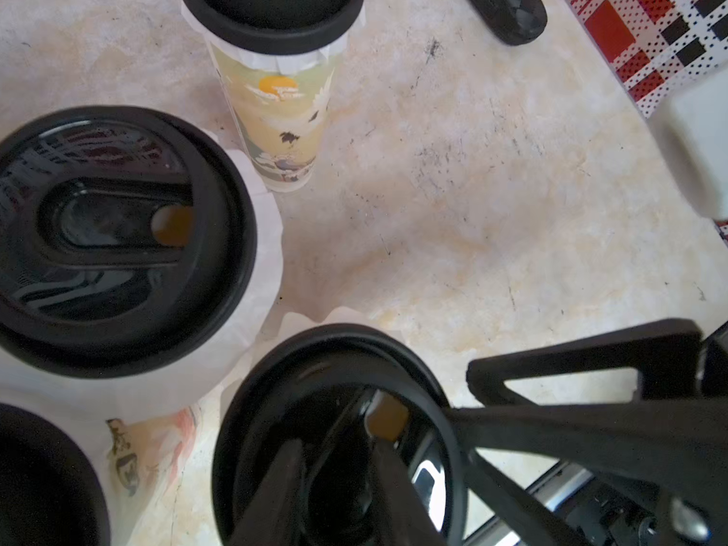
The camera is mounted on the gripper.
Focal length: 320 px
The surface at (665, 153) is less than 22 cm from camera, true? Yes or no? Yes.
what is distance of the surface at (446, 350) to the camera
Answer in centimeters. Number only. 31.0
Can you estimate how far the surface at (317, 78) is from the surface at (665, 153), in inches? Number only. 5.5
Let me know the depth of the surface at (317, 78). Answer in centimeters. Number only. 16.4
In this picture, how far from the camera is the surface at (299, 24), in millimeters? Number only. 133
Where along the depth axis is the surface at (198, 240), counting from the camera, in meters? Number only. 0.090
